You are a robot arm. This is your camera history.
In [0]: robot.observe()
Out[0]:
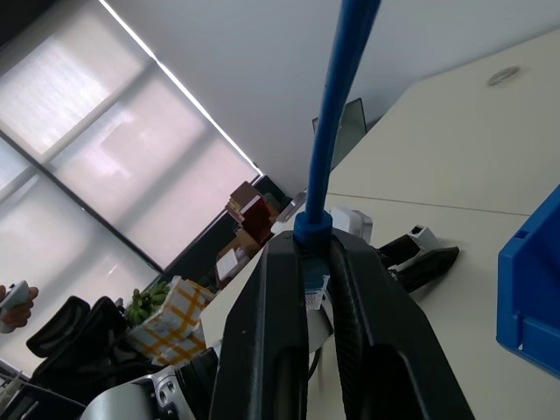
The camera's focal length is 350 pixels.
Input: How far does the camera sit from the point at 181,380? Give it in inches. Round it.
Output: 12 inches from the camera.
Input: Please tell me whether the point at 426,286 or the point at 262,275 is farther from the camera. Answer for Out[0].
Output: That's the point at 426,286.
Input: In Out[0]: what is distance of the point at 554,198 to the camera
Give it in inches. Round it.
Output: Depth: 8 inches.
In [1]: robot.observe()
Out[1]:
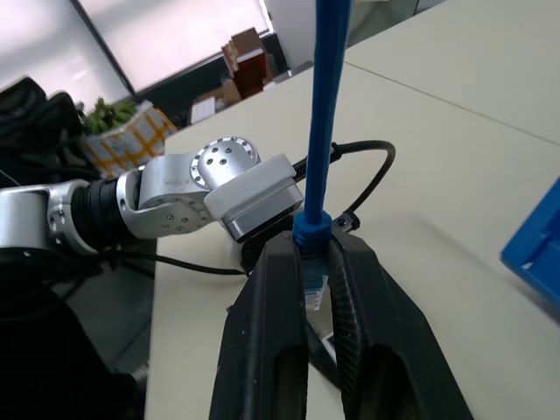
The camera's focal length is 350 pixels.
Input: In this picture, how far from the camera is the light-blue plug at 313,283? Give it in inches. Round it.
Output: Depth: 4 inches.
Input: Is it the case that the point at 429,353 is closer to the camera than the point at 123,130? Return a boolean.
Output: true
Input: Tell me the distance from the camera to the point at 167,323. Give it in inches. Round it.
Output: 13 inches, roughly.
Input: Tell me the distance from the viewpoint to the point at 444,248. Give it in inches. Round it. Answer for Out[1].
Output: Its depth is about 11 inches.
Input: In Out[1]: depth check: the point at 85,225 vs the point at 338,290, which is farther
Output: The point at 85,225 sits farther back.
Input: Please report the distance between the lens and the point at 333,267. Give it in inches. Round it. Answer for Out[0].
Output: 3 inches from the camera.
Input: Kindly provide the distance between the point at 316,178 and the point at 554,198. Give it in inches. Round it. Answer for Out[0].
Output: They're about 8 inches apart.
